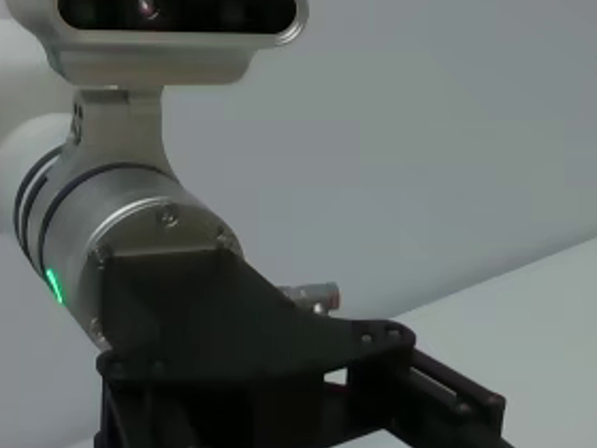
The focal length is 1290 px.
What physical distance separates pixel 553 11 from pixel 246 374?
0.600 meters

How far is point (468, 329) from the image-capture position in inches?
32.26

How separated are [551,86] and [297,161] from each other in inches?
7.29

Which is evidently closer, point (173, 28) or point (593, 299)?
point (173, 28)

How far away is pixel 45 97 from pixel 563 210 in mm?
505

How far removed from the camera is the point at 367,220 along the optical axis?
34.72 inches

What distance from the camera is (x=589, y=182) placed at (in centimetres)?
90.8

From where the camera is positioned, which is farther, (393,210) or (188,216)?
(393,210)

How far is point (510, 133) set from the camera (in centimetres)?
88.9

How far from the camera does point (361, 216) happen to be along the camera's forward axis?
880 millimetres

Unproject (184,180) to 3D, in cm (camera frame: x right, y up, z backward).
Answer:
(-7.4, 2.9, -85.0)

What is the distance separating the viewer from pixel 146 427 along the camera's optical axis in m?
0.318

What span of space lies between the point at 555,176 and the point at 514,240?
0.053m

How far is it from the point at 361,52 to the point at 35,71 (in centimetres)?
39.5

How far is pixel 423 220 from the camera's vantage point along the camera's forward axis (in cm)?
89.0

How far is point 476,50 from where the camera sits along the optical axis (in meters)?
0.871

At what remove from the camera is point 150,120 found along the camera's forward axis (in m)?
0.439

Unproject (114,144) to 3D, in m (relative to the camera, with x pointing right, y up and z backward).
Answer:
(-0.061, 0.027, -0.436)

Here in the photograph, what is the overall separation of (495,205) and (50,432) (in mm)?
338

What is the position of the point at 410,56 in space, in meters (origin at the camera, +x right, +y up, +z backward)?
(0.075, 0.113, -0.863)
